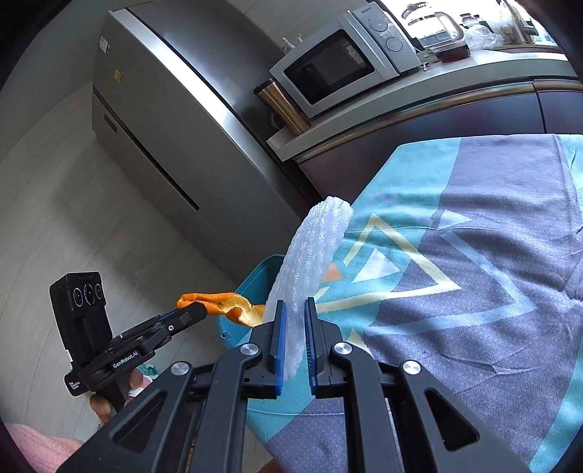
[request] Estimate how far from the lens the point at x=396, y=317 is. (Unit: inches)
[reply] 6.0 inches
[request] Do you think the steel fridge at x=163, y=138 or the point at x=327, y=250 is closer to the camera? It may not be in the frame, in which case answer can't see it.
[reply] the point at x=327, y=250
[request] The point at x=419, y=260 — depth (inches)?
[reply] 6.8 inches
